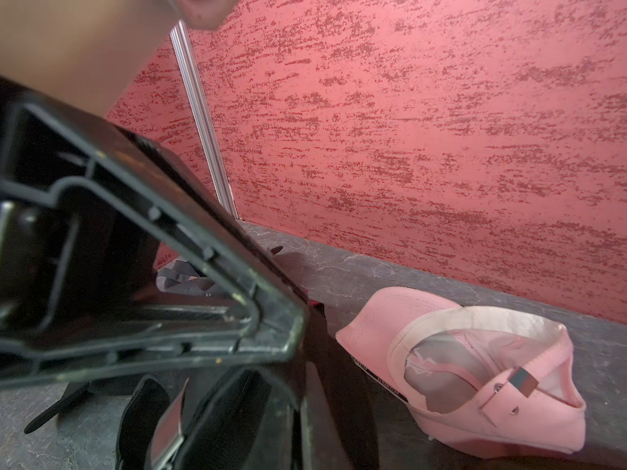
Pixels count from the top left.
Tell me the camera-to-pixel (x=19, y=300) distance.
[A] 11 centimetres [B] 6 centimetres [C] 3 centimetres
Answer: [B]
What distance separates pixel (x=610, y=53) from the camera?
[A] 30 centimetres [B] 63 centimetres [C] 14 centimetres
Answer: [A]
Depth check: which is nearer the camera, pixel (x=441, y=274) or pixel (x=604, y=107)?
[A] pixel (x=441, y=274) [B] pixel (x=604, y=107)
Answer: [B]
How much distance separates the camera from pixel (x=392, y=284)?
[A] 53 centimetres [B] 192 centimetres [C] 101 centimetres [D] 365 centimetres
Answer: [A]
